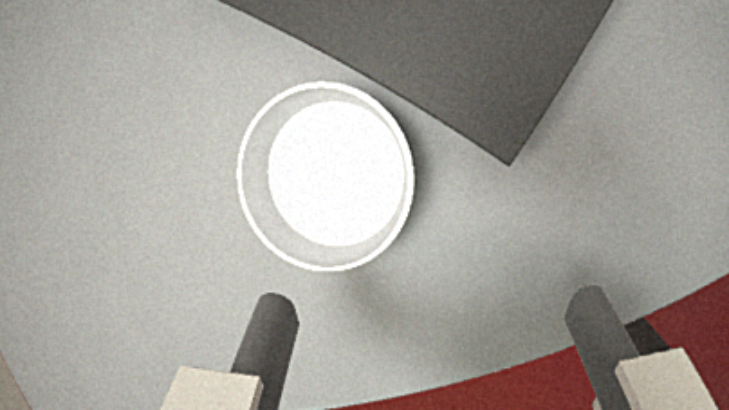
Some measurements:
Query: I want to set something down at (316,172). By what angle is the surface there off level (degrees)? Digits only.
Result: 0
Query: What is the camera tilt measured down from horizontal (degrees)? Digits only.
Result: 71
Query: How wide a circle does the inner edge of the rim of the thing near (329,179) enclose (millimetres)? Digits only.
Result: 66
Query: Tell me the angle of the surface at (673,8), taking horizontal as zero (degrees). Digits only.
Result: 0
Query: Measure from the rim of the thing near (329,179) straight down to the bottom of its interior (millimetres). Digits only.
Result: 15
